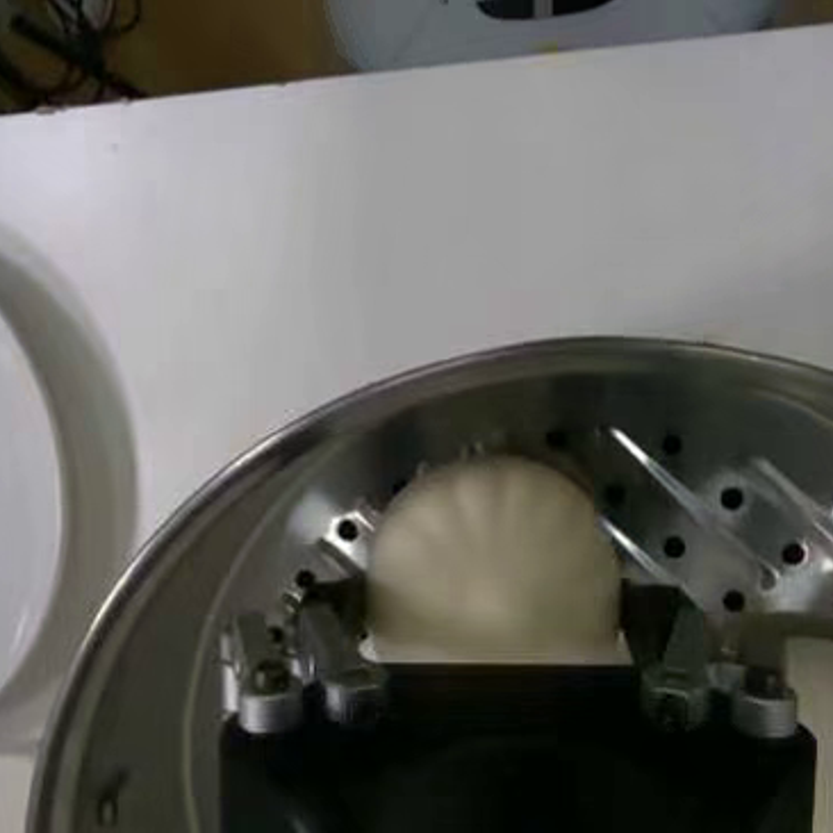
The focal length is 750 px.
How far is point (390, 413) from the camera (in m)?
0.172
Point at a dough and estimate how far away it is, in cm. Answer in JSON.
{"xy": [490, 561], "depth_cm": 22.4}
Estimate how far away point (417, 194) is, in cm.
38.1
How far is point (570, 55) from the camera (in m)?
0.367
